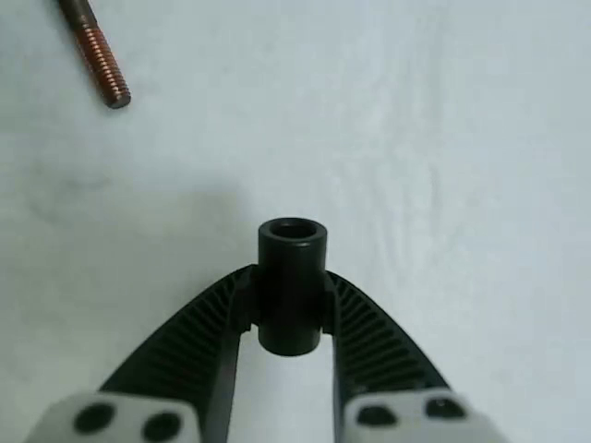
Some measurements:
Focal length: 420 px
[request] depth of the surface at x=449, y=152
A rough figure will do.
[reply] 6 in
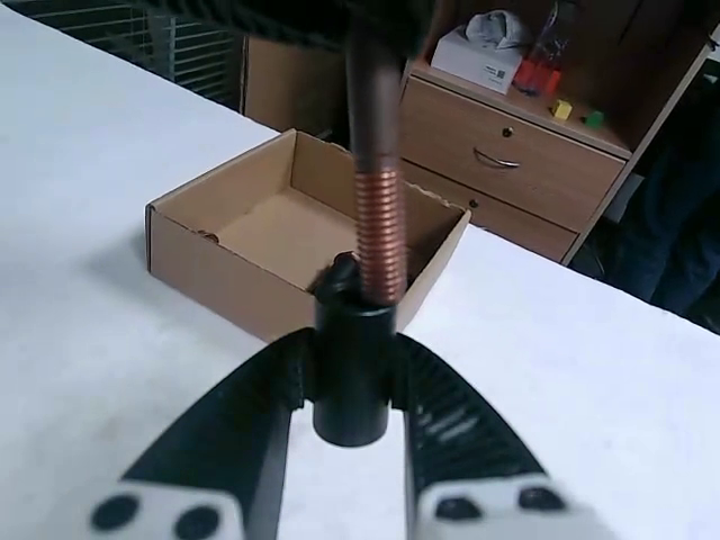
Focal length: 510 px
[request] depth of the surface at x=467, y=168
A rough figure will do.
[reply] 50 in
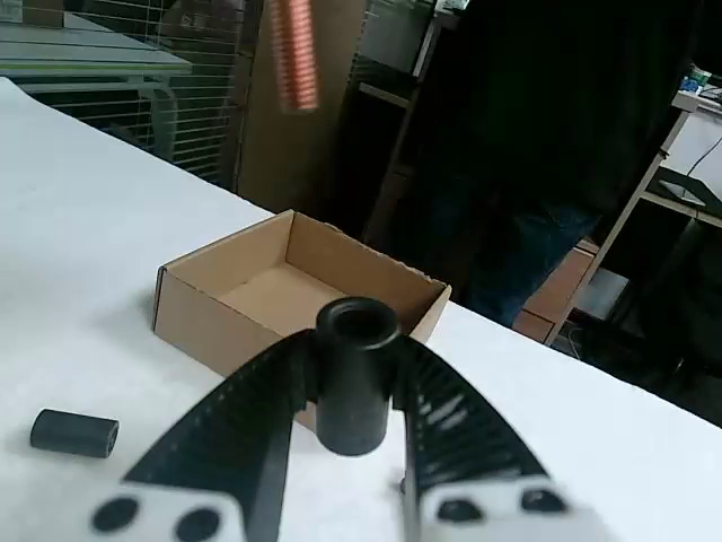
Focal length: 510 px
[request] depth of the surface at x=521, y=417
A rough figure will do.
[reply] 15 in
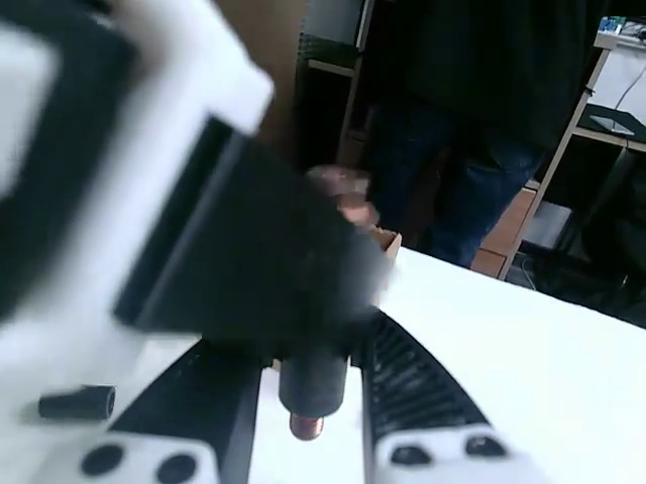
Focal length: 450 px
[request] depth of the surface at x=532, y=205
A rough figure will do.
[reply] 51 in
